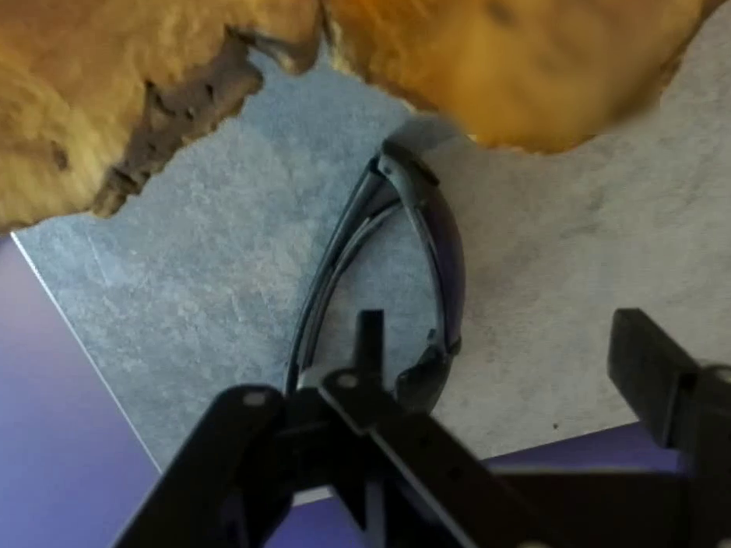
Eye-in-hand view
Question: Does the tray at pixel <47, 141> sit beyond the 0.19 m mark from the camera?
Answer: No.

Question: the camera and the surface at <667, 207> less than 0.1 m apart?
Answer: No.

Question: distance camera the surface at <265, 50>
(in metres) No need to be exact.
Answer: 0.12 m.

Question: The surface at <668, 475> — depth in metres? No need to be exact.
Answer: 0.09 m.

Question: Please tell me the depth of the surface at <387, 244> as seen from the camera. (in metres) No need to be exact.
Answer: 0.20 m.

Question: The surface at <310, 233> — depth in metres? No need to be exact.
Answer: 0.19 m.

